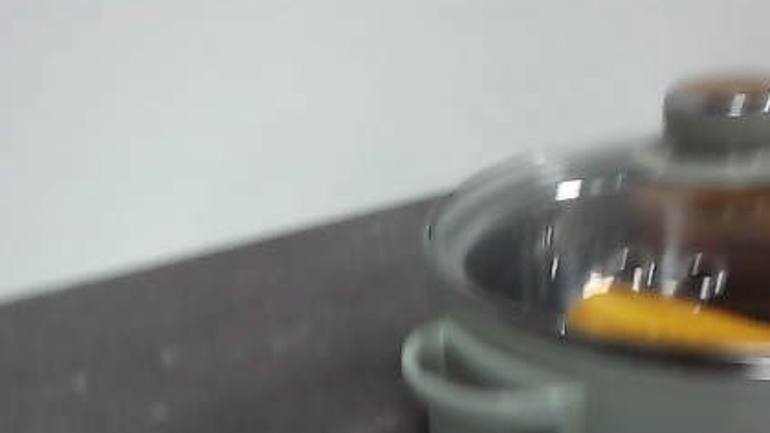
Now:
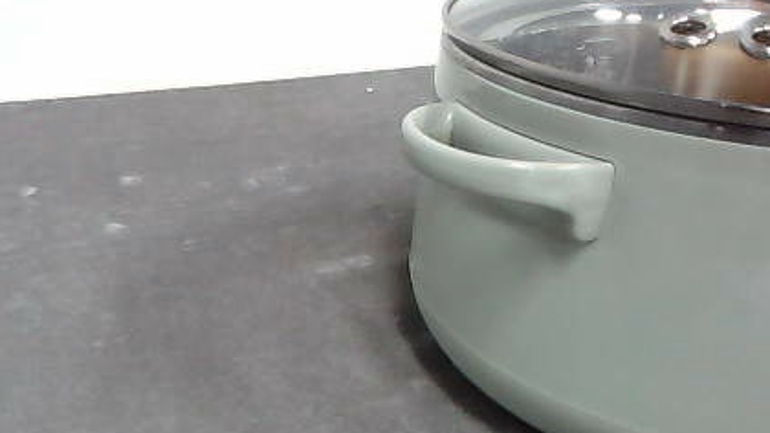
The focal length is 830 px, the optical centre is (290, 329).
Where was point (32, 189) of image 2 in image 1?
[82, 381]
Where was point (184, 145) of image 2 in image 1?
[213, 315]
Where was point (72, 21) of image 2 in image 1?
[100, 210]
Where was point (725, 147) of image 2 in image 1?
[671, 373]
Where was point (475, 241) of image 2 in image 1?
out of view
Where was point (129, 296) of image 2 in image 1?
out of view
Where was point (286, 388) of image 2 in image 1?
out of view
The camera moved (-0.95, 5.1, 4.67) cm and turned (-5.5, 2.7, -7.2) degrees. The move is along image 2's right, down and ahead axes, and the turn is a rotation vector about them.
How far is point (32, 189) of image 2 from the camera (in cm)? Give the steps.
Same point in image 1: (82, 381)
Lens distortion: small
With the camera's turn undone = (82, 381) rotated by (5.5, -2.7, 7.2) degrees = (40, 272)
Disparity in y = 272 − 189 = 83 px
Pixels from centre = 272 − 329 = -57 px
Depth = (focal length × move down − pixels from centre × move ahead) / disparity = (830 × 5.1 − (-57) × 4.67) / 83 = (4233 − (-266.19)) / 83 = 4499.19 / 83 = 54.2 cm
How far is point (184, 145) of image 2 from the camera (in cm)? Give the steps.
Same point in image 1: (213, 315)
Lens distortion: small
With the camera's turn undone = (213, 315) rotated by (5.5, -2.7, 7.2) degrees = (180, 223)
Disparity in y = 223 − 145 = 78 px
Pixels from centre = 223 − 329 = -106 px
Depth = (focal length × move down − pixels from centre × move ahead) / disparity = (830 × 5.1 − (-106) × 4.67) / 78 = (4233 − (-495.02)) / 78 = 4728.02 / 78 = 60.6 cm
